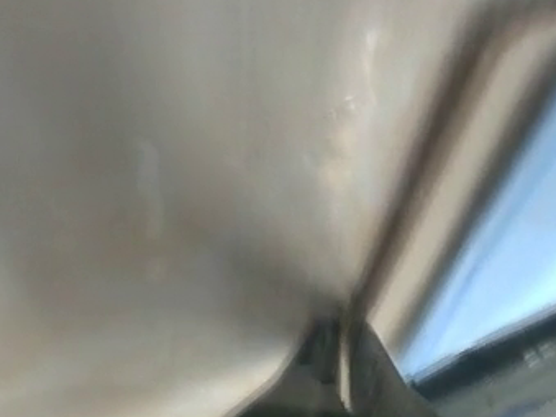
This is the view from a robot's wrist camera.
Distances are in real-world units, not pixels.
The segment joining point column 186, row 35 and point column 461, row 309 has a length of 10.7 centimetres.
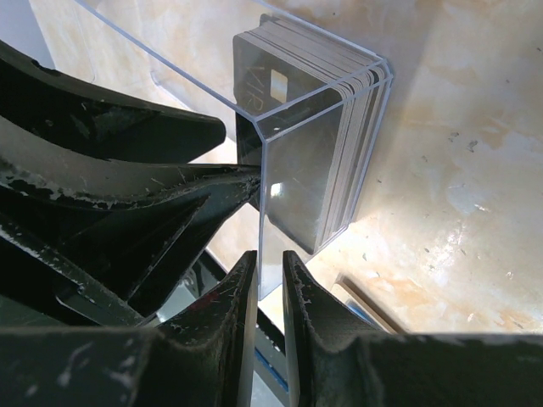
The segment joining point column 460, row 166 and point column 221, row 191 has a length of 8.7 centimetres.
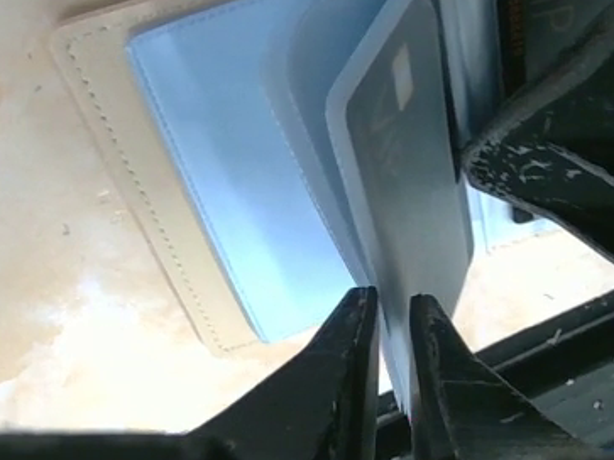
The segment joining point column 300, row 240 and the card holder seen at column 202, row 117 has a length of 4.6 centimetres.
